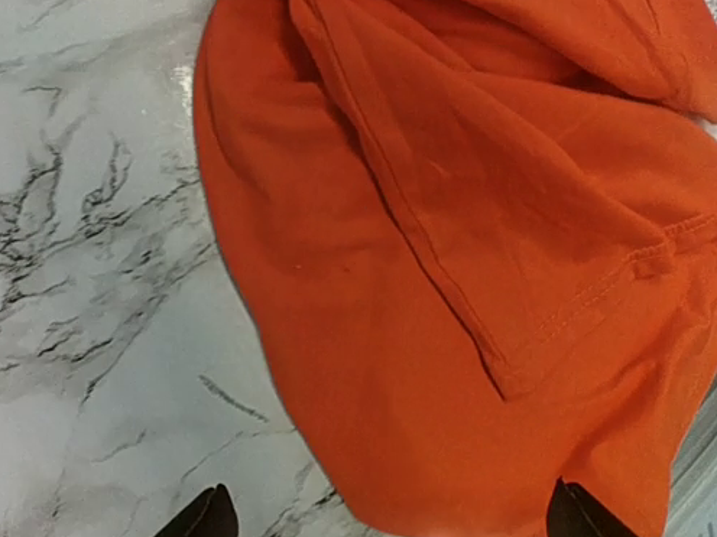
> Which lies at a shorter distance from the camera: the spot at pixel (162, 283) or the spot at pixel (537, 329)?
spot at pixel (162, 283)
> how far away is the spot at pixel (636, 263) from the camera in this shot
Measure in inches.
7.8
> From the camera's point of view, is the spot at pixel (114, 494) or the spot at pixel (642, 312) farther away?
spot at pixel (642, 312)
> distance from camera to the spot at pixel (639, 134), in inches?
6.7
> Length of the straight line joining the spot at pixel (286, 477) and the spot at pixel (636, 263), in inches?
6.9
